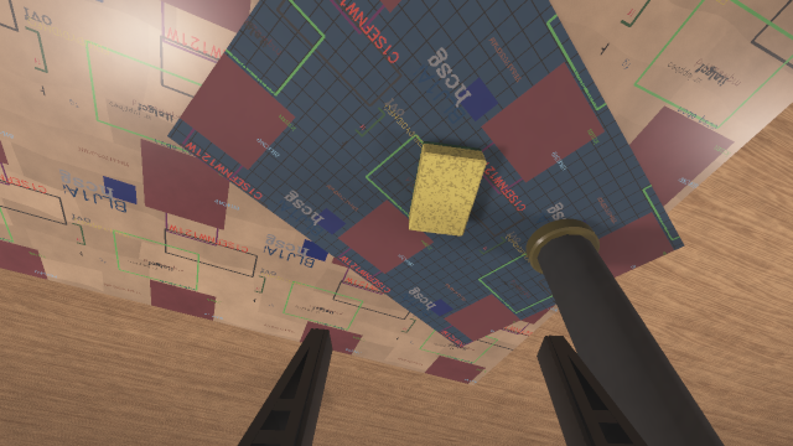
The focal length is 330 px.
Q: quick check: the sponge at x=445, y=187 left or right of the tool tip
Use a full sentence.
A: Compared with the jaws, the sponge at x=445, y=187 is off to the right.
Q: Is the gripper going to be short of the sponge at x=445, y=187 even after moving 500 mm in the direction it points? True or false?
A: False.
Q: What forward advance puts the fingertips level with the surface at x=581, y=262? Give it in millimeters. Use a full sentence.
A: In the gripper's forward direction, the gap from the tips to the surface at x=581, y=262 measures 227 mm.
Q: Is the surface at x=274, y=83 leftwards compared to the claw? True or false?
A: True.
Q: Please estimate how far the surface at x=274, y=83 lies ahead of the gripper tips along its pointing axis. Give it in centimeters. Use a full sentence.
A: Depth-wise, along the approach, the surface at x=274, y=83 lies in front of the fingers by 29.1 cm.
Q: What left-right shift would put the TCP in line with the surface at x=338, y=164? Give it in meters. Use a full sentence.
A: In the left-right direction, the surface at x=338, y=164 is displaced from the claw by 0.092 m left.
